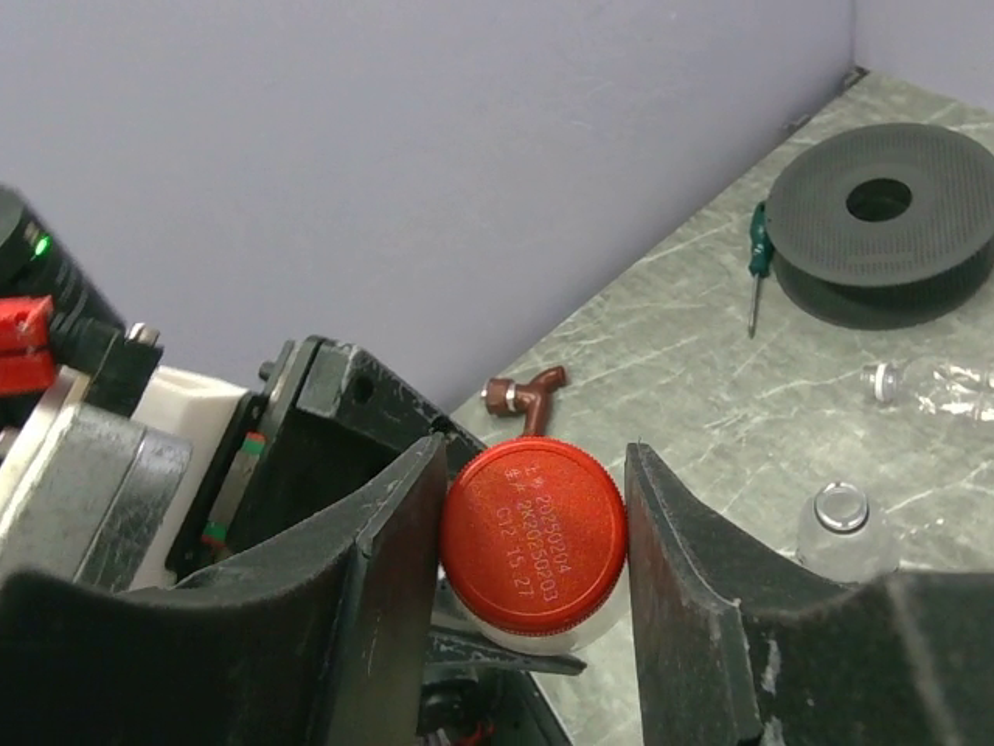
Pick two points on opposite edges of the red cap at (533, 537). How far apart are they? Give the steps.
True size ≈ 3.8 cm
Opposite edges: (533, 437), (533, 634)
Size in pixels = 634 − 437 = 197 px
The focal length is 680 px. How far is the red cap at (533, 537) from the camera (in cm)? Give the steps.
Depth = focal length × true size ÷ size in pixels = 680 × 3.8 ÷ 197 = 13.1 cm
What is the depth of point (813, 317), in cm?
63.9
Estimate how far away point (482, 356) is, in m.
0.75
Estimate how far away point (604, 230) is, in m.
0.74
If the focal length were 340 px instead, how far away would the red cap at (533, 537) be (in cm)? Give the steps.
Depth = focal length × true size ÷ size in pixels = 340 × 3.8 ÷ 197 = 6.6 cm
